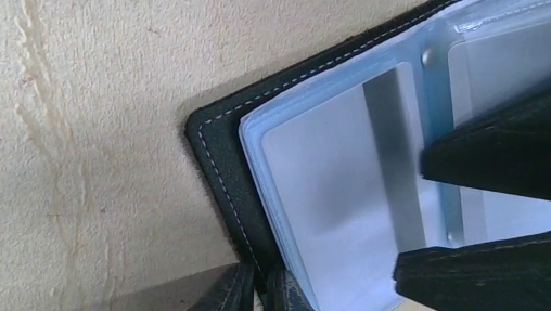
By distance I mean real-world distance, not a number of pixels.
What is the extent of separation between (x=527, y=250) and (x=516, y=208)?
0.075 metres

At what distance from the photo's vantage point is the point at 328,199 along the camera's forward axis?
0.144 metres

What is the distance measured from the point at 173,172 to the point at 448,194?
9.7cm

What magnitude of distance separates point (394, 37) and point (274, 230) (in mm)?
67

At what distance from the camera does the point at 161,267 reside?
0.136 metres

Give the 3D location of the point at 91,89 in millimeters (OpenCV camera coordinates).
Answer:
(-44, -16, 115)

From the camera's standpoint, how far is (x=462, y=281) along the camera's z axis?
0.372 ft

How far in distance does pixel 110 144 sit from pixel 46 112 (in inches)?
0.65

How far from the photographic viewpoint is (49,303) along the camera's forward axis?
4.91 inches

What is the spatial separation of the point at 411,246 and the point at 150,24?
11.4 cm

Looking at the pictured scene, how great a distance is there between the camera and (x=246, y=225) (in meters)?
0.138

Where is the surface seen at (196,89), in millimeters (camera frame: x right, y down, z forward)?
(-21, -17, 126)

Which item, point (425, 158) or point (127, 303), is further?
point (425, 158)

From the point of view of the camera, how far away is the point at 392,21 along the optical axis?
0.473ft

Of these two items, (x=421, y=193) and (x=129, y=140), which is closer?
(x=129, y=140)

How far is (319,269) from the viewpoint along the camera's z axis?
0.494ft

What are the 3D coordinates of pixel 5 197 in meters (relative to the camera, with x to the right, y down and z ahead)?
(-0.065, 0.010, 0.113)

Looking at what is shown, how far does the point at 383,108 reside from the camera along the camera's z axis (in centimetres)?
14.5

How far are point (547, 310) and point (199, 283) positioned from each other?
9.6 centimetres

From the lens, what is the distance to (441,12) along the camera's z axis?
15.0 cm
